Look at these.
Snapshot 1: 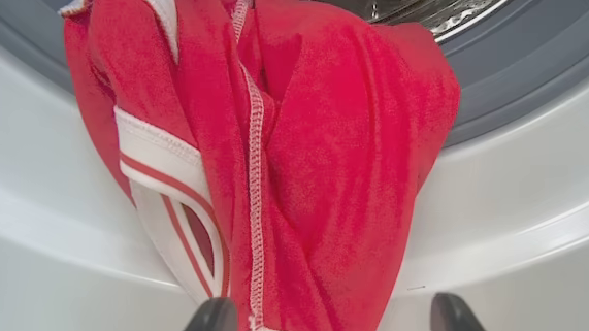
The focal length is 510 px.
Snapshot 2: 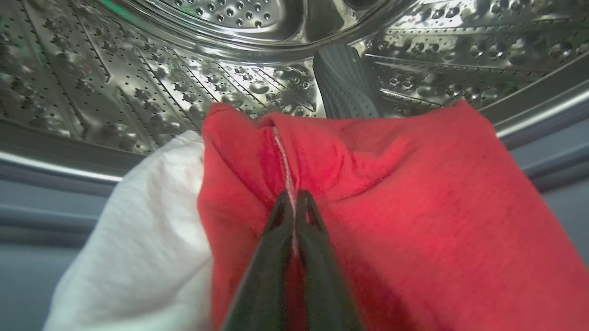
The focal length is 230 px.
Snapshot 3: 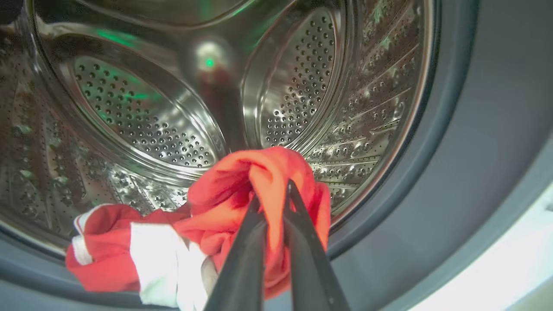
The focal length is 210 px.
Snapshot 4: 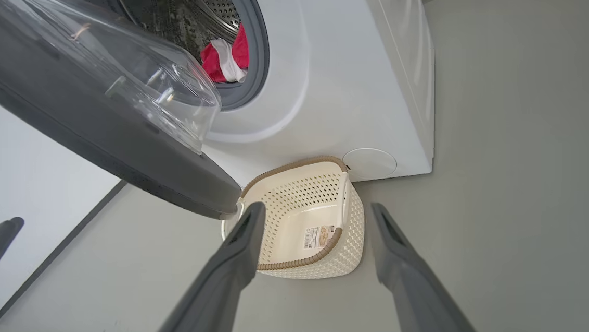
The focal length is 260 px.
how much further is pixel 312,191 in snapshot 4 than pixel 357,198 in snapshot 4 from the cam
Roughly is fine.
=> approx. 143 mm
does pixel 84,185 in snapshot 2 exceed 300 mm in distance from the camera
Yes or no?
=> no
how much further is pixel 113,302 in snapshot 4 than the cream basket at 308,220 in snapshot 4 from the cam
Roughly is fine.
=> approx. 315 mm
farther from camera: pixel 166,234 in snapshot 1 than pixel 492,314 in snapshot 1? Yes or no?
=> no
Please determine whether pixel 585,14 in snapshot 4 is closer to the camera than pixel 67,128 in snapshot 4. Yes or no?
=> no
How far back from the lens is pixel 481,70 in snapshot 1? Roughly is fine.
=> approx. 229 mm
